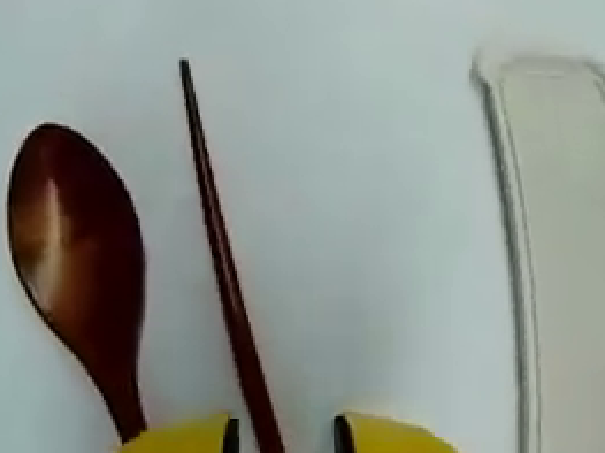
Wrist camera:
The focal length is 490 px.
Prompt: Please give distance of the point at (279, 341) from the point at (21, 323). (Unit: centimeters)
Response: Roughly 7.8 cm

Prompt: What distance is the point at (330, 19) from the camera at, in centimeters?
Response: Roughly 15.0 cm

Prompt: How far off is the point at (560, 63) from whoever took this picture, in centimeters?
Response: Roughly 15.1 cm

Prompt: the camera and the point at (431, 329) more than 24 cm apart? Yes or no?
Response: No

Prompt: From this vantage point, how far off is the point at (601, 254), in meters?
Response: Roughly 0.137 m

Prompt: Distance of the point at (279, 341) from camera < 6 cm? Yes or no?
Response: No

